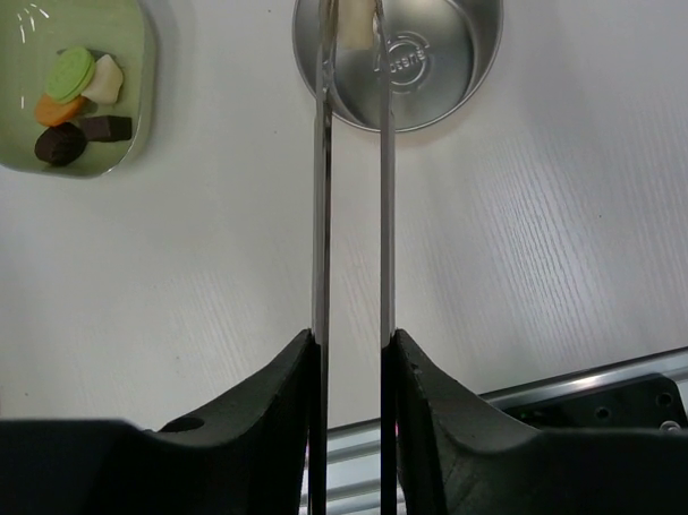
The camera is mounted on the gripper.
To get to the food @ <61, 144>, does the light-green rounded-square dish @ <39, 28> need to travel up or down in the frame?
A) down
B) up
A)
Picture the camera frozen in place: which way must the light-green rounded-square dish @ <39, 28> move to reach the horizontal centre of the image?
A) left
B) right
B)
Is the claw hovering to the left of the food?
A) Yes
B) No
B)
